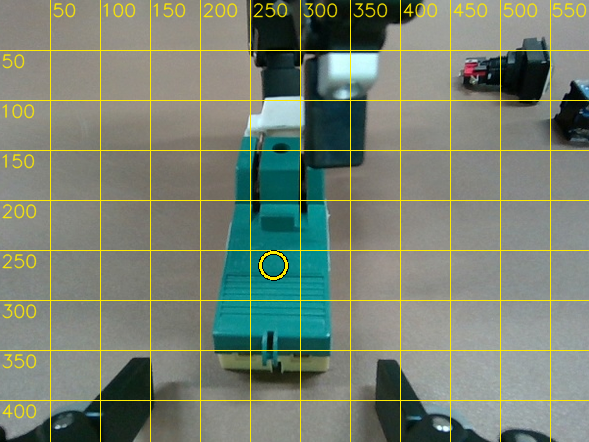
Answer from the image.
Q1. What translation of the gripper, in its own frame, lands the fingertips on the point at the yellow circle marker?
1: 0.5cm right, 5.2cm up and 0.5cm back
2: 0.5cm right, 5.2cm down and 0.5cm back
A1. 1: 0.5cm right, 5.2cm up and 0.5cm back

